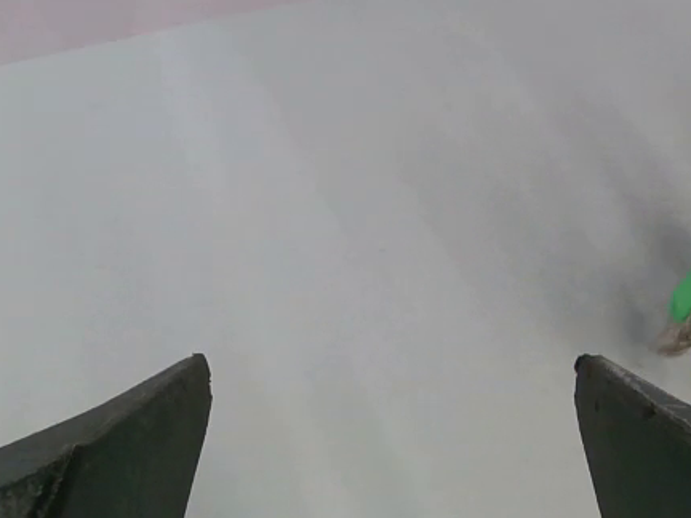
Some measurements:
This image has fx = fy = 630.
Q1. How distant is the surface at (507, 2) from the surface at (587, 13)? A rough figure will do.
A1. 8 cm

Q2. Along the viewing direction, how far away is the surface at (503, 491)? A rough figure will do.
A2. 36 cm

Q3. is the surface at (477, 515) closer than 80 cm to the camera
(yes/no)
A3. Yes

